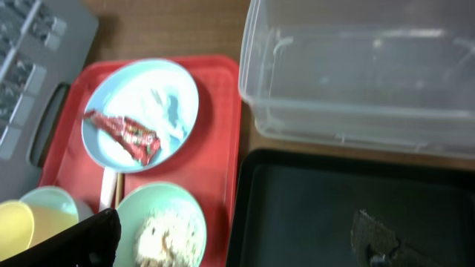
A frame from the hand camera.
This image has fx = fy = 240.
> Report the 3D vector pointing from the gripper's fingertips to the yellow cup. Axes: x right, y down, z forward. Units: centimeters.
(-25.4, 7.7, 19.1)
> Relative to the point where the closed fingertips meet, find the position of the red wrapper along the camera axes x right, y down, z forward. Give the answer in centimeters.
(-13.8, -2.4, 25.1)
